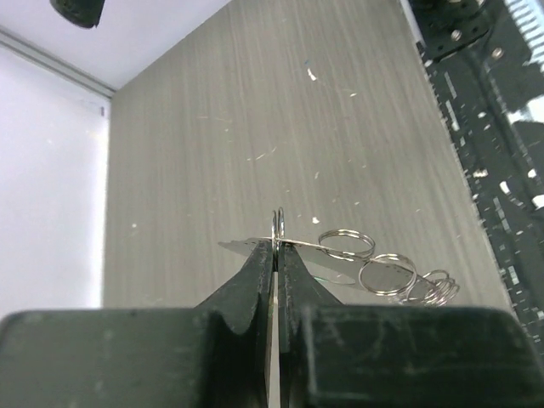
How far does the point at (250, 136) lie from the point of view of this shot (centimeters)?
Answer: 62 cm
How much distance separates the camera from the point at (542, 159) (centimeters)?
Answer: 36 cm
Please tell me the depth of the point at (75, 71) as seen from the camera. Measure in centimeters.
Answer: 90 cm
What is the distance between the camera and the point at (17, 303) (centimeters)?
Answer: 67 cm
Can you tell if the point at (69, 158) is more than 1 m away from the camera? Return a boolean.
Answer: false
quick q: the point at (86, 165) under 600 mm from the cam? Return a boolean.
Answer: false
